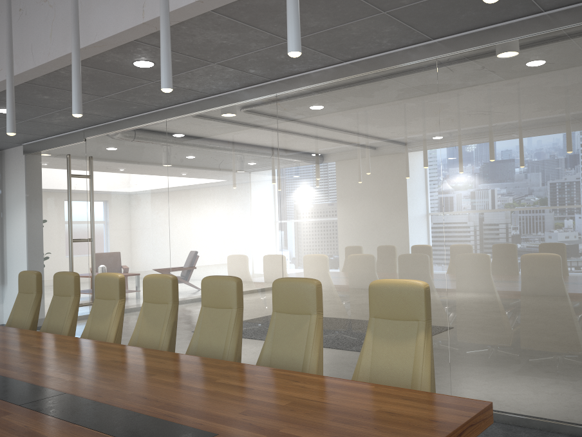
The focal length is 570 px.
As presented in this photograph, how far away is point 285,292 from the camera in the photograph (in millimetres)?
4234

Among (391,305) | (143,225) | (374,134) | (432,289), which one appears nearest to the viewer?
(391,305)

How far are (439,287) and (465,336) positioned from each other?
495 mm

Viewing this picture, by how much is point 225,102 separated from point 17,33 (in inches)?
93.0

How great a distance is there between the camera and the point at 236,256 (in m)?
7.05

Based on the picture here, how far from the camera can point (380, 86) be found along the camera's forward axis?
576cm

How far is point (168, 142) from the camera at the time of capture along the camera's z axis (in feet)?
25.8

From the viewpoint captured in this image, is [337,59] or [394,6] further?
[337,59]

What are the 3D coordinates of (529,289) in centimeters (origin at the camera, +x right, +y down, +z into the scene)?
(204, 61, 484)

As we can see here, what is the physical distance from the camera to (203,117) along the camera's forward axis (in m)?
7.41

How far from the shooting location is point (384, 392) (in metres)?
2.97

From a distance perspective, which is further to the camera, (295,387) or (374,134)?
(374,134)

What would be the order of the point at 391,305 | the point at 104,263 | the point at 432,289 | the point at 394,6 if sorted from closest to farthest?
the point at 391,305 → the point at 394,6 → the point at 432,289 → the point at 104,263

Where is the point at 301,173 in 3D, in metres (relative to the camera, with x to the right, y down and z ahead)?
(0.12, -0.51, 6.40)

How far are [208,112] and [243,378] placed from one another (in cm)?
465

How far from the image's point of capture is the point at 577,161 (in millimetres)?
4591

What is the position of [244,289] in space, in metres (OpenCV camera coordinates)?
(-0.57, 0.86, 6.97)

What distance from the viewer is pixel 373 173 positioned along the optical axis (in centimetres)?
581

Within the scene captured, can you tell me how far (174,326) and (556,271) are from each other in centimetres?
329

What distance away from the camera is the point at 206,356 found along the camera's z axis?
15.2 feet

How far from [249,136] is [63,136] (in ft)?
13.8

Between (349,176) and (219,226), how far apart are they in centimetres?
203

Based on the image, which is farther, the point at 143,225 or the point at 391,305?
the point at 143,225
